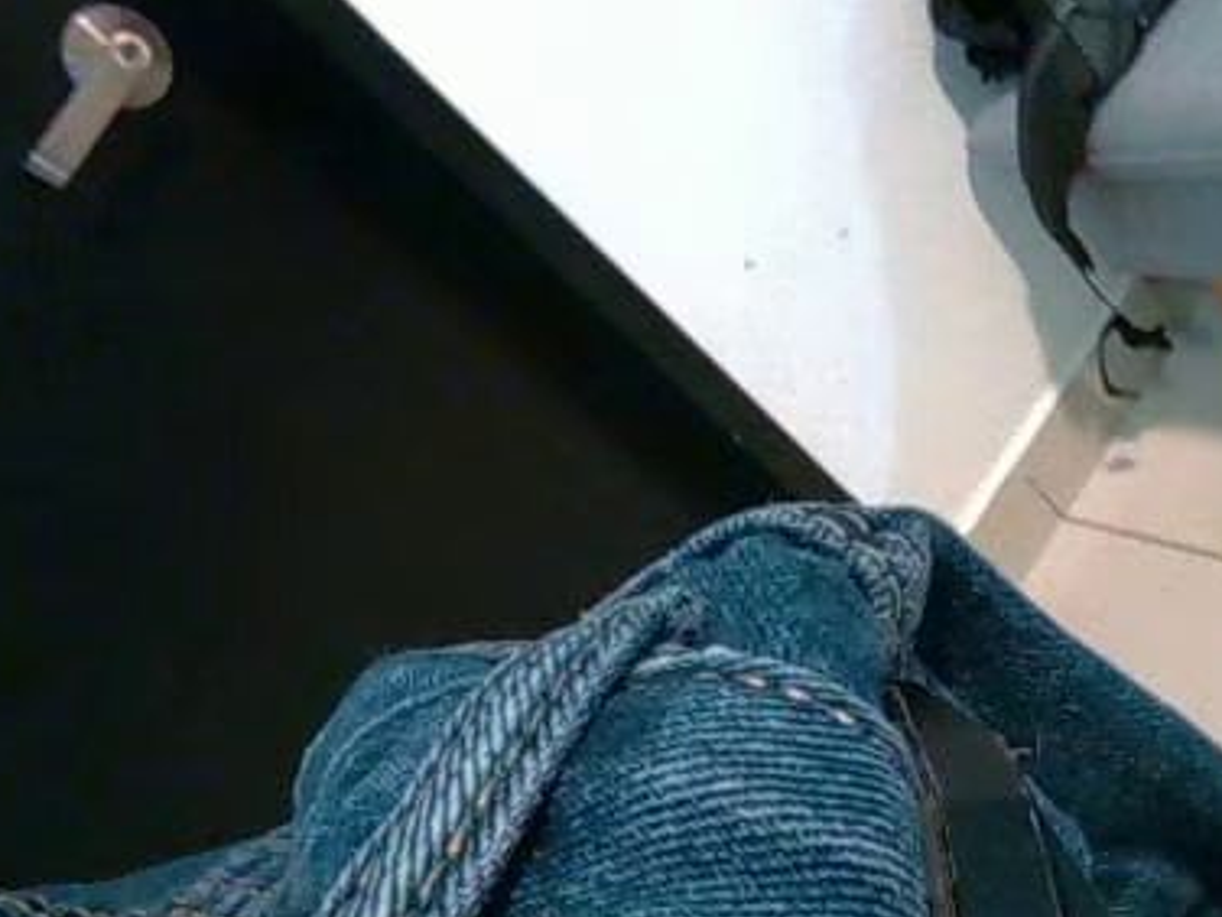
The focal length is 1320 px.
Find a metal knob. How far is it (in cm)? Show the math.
Position in the image: (95, 76)
Edges: (86, 162), (129, 12)
Size in pixels = √((129 - 86)² + (162 - 12)²) = 156 px
Physical size ≈ 9.8 cm
Depth = focal length × physical size / size in pixels = 1320 × 9.8 / 156 = 82.9 cm
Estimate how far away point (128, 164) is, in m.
0.85
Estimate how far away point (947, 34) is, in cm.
106.5
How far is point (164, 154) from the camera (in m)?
0.86
